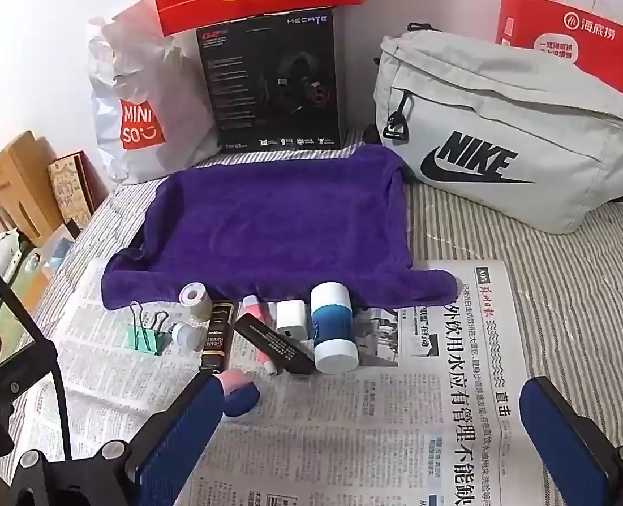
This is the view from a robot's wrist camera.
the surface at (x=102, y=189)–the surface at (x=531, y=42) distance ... 40 in
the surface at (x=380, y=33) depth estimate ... 19 in
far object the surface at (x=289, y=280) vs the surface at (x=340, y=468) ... the surface at (x=289, y=280)
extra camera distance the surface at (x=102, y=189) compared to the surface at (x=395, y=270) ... 21 in
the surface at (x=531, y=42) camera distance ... 13 in
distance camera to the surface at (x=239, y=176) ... 19 in
